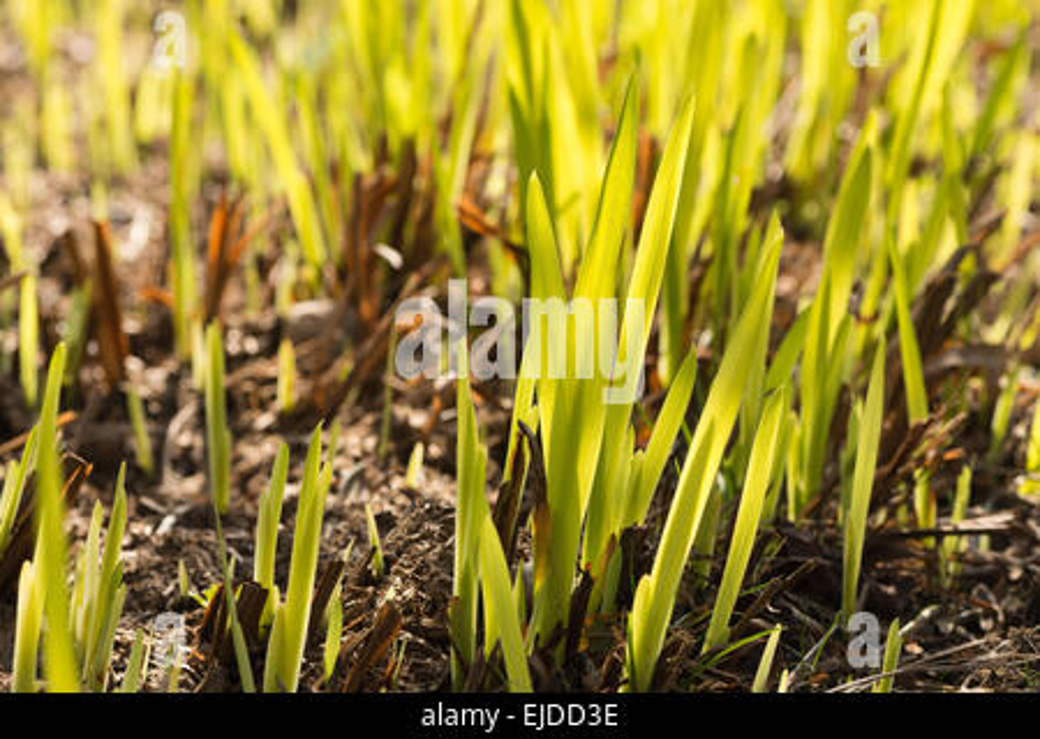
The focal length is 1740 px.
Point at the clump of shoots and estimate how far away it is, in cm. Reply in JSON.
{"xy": [52, 539], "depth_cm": 64.9}
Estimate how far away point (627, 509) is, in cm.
80.1
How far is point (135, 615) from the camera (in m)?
0.85
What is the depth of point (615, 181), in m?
0.74
